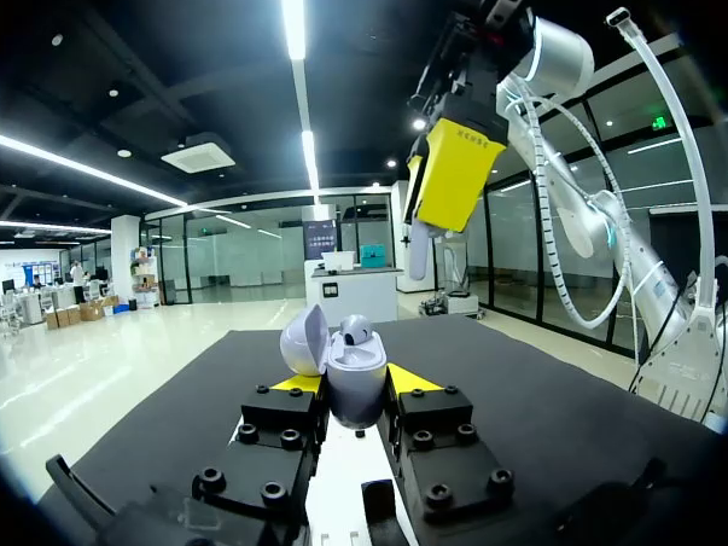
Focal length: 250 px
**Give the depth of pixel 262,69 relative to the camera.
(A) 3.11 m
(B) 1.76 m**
B

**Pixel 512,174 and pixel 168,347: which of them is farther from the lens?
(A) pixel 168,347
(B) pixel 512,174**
B

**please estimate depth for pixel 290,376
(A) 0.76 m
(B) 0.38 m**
B

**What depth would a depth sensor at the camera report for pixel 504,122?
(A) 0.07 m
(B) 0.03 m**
A

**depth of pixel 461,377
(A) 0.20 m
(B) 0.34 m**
B

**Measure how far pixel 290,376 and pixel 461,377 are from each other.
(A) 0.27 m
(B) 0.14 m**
A

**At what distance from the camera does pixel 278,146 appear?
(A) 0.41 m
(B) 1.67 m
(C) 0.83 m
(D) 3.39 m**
D

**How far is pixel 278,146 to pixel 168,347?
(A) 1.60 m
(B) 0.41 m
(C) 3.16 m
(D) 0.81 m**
C

